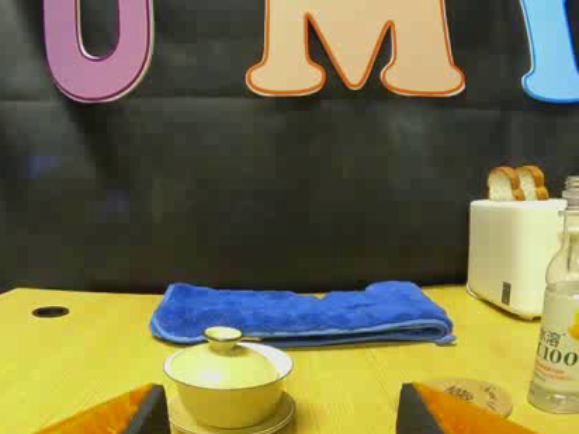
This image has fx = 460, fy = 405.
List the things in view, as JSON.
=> ["yellow lidded pot", "blue towel", "white toaster", "bread slices", "clear bottle", "round coasters", "wooden table", "black backdrop", "colourful letters", "gripper jaws"]
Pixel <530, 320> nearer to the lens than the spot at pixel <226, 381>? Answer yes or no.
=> No
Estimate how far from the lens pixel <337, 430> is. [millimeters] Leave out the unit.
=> 274
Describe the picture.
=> A gripper's open jaws face a wooden table with a yellow lidded pot, a folded blue towel, a white toaster with bread and a clear bottle, in front of a black backdrop with large colourful letters.
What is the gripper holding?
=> The gripper isn't holding anything.
